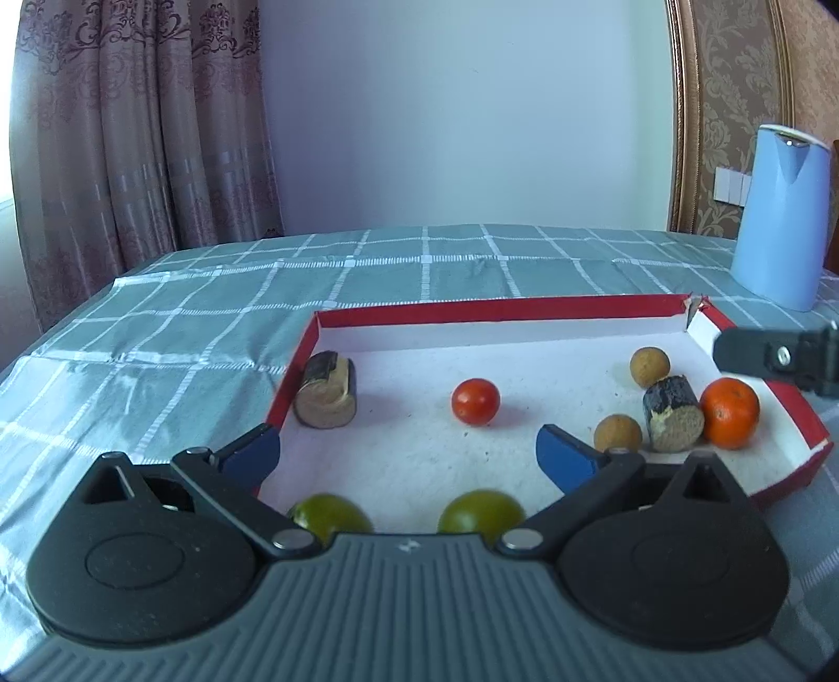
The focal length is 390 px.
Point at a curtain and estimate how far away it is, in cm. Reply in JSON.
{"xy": [142, 158], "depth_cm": 68.2}
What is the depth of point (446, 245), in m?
0.508
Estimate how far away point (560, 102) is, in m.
0.863
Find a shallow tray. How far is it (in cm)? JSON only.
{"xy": [493, 311], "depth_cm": 27.9}
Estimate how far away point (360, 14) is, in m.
0.869
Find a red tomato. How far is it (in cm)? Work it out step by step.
Location: (476, 402)
Edge pixels: (451, 402), (500, 402)
Span in pixels = 500 - 451 = 49 px
Actual span ≈ 2.7 cm
Distance = focal length * actual span / span in pixels = 390 * 2.7 / 49 = 21.5 cm
